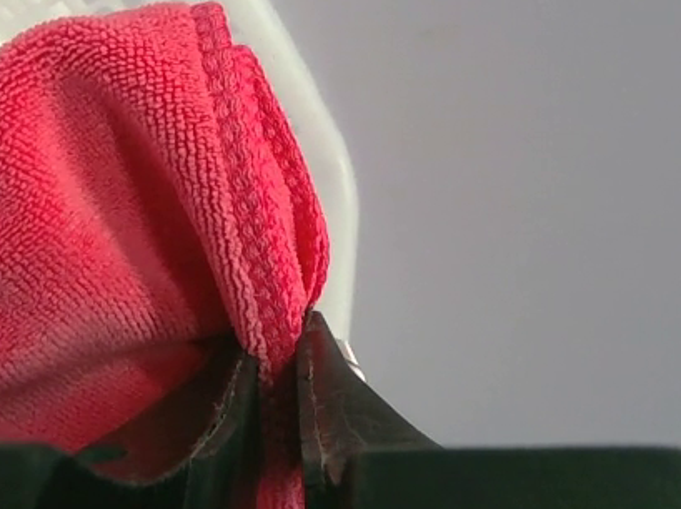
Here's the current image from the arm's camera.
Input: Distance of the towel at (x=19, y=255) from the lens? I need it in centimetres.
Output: It's roughly 11.3 centimetres from the lens.
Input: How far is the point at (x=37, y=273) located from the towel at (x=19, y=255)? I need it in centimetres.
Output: That's roughly 0.4 centimetres.
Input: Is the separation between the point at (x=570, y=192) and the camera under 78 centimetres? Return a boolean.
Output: true
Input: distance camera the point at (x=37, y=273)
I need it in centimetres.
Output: It's roughly 11.4 centimetres from the lens.
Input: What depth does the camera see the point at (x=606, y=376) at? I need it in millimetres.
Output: I'd estimate 385 millimetres.
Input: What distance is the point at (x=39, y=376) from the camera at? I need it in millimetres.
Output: That's 121 millimetres.
